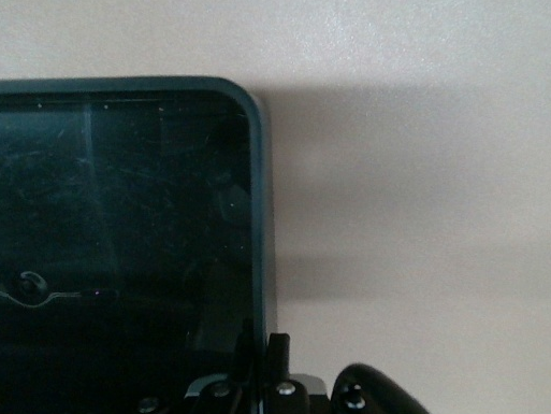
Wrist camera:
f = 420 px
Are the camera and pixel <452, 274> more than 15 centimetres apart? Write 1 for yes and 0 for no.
1
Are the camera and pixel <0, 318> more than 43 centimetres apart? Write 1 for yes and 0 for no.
0
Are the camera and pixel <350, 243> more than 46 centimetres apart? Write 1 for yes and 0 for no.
0
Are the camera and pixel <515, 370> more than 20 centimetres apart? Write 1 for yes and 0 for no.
1
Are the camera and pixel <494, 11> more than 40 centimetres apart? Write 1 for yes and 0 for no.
0
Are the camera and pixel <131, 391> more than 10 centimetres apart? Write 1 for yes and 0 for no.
1
